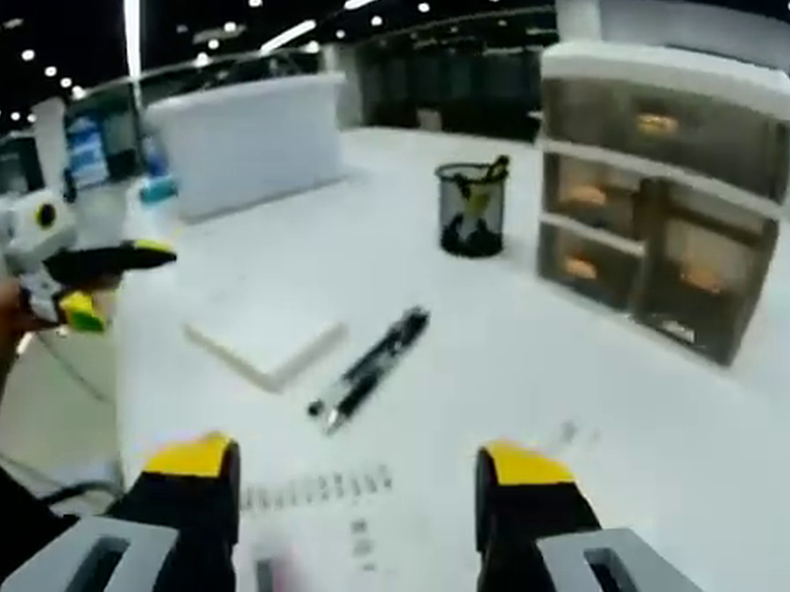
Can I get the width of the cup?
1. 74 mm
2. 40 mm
1. 74 mm
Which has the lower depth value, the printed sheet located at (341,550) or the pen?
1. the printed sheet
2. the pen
1. the printed sheet
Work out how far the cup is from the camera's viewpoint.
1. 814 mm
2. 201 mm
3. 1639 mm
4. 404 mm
4. 404 mm
